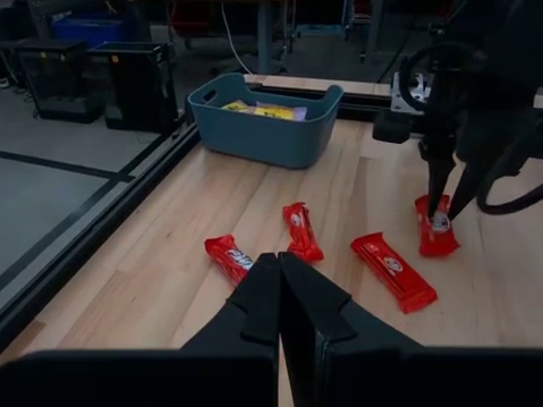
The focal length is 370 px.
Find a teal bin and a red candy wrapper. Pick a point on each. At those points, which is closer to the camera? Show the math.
Teal bin: pixel (282, 142), depth ≈ 48.1 cm
Red candy wrapper: pixel (413, 293), depth ≈ 32.5 cm
Compare the depths: 32.5 < 48.1
Closer: red candy wrapper
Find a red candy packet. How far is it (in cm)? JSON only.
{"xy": [438, 243], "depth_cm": 36.8}
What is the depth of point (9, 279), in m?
1.49
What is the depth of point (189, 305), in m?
0.34
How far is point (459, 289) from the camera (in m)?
0.33
